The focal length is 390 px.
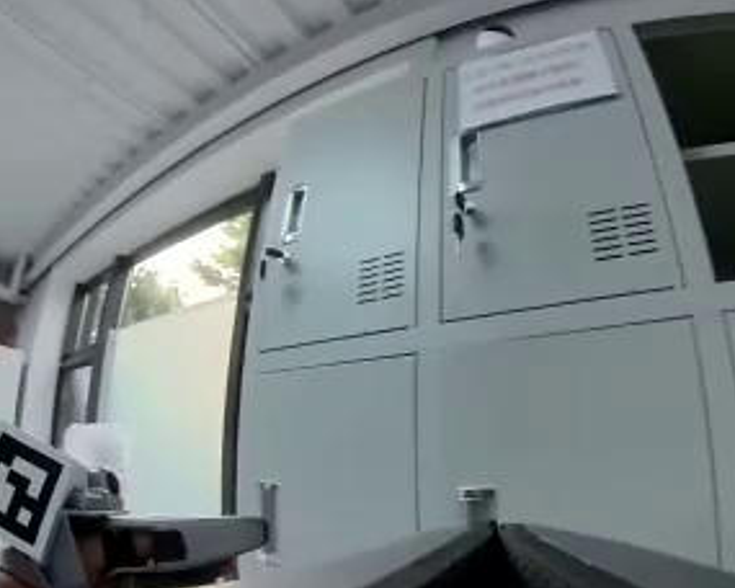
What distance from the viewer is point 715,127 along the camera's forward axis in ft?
1.66

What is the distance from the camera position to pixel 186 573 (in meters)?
0.22

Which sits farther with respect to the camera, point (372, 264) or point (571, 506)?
point (372, 264)

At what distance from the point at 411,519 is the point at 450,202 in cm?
37.3

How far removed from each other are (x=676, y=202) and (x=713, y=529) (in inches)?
12.93

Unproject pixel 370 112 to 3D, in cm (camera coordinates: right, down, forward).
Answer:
(-0.7, -30.2, 64.1)

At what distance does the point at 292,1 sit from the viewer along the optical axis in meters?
1.51

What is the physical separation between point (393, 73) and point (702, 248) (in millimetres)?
1436

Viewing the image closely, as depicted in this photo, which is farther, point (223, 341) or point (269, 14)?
point (223, 341)

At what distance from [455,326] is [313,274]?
0.24 metres

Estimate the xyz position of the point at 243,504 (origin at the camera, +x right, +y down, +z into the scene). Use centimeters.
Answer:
(-18.6, 28.3, 51.6)

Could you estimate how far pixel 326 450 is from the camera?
18.14 inches

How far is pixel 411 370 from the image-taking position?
43.0 centimetres

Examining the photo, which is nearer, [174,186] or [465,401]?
[465,401]

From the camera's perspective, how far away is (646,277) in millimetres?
313

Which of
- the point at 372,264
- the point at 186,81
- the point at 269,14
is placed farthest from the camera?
the point at 186,81

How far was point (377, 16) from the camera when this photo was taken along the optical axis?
1445mm

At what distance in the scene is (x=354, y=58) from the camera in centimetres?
152.6

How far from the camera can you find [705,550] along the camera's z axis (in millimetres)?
201

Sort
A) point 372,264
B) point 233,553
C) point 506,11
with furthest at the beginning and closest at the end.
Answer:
point 506,11 > point 372,264 > point 233,553

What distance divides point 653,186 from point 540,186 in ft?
0.42

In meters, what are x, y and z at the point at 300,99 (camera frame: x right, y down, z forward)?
(-0.323, -0.846, 1.705)

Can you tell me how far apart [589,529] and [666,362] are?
173 millimetres
